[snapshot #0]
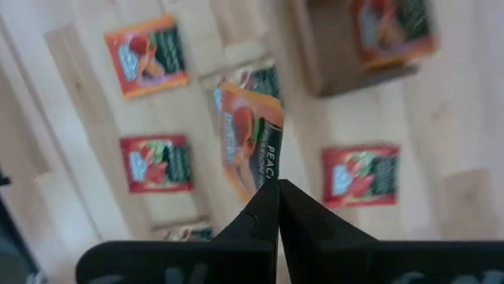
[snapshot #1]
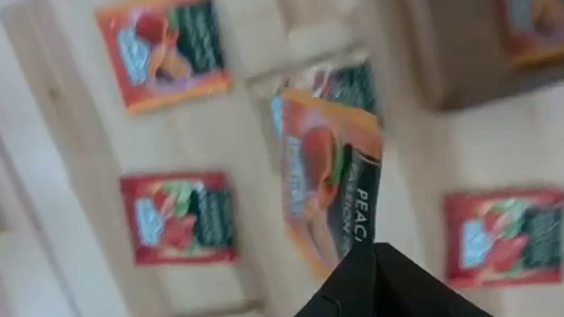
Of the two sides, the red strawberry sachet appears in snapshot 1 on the right.
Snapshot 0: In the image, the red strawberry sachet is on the right.
